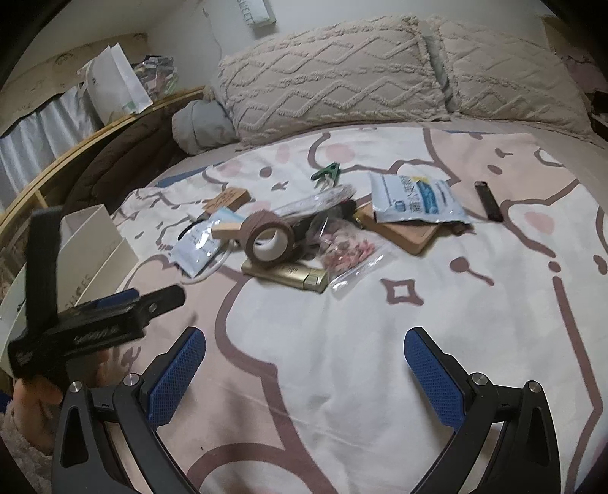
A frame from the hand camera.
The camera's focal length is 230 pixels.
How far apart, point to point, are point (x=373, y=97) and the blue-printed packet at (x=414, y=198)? 510 mm
